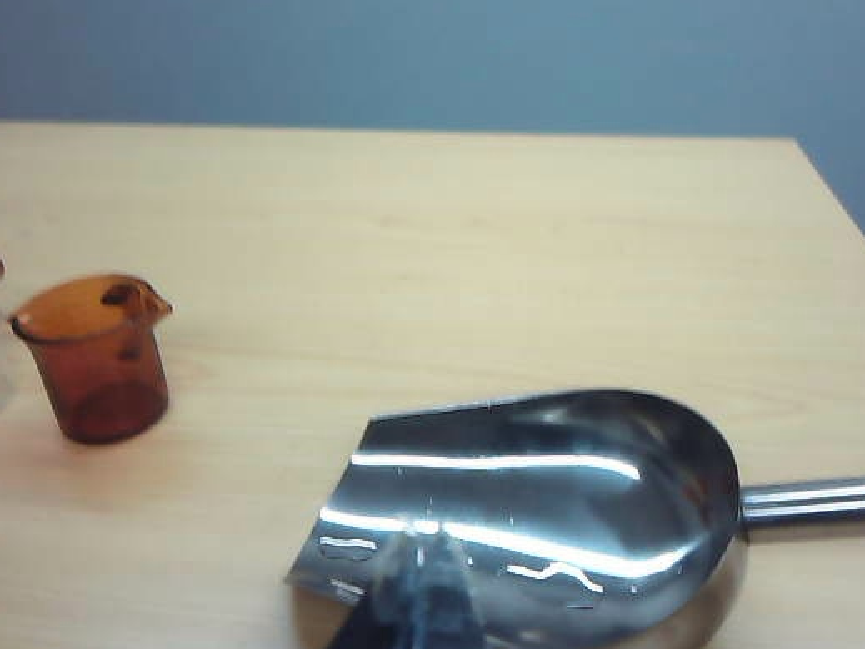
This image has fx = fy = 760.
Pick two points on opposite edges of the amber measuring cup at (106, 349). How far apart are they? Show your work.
Real size ≈ 8.0 cm
Edge pixels: (73, 281), (144, 428)
Apparent size = √((144 - 73)² + (428 - 281)²) = 163 px
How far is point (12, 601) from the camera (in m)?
0.286
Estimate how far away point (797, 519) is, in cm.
31.8
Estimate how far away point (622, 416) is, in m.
0.314
